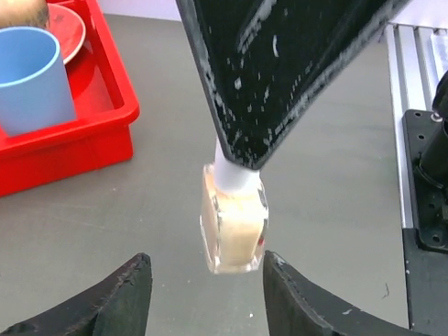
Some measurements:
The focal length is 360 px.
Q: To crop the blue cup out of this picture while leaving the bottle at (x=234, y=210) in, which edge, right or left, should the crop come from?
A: Left.
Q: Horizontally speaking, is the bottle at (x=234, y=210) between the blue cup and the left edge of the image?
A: No.
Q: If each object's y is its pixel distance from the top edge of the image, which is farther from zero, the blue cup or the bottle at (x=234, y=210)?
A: The bottle.
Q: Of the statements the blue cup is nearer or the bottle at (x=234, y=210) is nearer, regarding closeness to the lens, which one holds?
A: The bottle is nearer.
